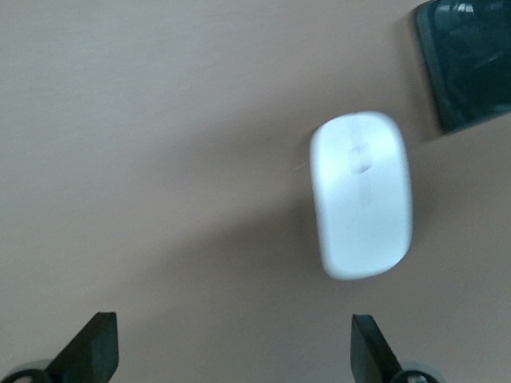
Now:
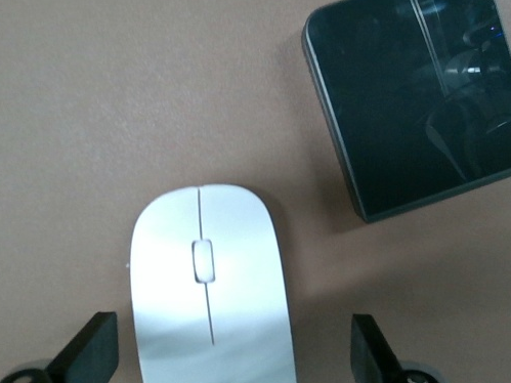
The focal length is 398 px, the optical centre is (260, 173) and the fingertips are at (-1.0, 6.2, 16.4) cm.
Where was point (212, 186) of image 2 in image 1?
[363, 114]
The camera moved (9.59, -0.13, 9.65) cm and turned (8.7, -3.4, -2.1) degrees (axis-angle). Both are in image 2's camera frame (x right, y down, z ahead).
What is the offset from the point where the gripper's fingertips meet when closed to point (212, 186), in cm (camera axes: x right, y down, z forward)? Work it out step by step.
Match in image 1: (363, 114)
Lens distortion: small
Corrected for the turn = (363, 114) rotated by (-8.7, 3.4, 2.1) degrees = (388, 179)
Shift in x = 388 − 212 = 176 px
Pixels from centre = 388 − 260 = 128 px
Depth = (focal length × move right − pixels from centre × move ahead) / shift = (398 × 9.59 − 128 × 9.65) / 176 = (3816.82 − 1235.2) / 176 = 2581.62 / 176 = 14.7 cm
Right of the camera = (x − centre x) × depth / focal length = (212 − 260) × 14.7 / 398 = -1.8 cm
Down from the camera = (y − centre y) × depth / focal length = (186 − 173) × 14.7 / 398 = 0.5 cm
From the fingertips = (right, down, depth) − fingertips = (-1.8, 0.5, 14.7) − (-1.0, 6.2, 16.4) = (-0.8, -5.7, -1.7) cm
Is that point where the fingertips would close? no
